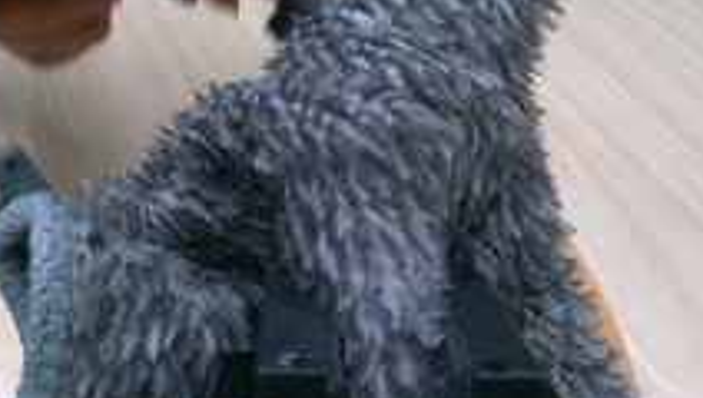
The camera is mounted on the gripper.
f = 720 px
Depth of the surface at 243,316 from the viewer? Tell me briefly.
90 millimeters, roughly.

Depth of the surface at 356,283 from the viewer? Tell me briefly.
82 millimeters, roughly.

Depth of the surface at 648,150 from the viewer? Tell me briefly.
304 millimeters, roughly.

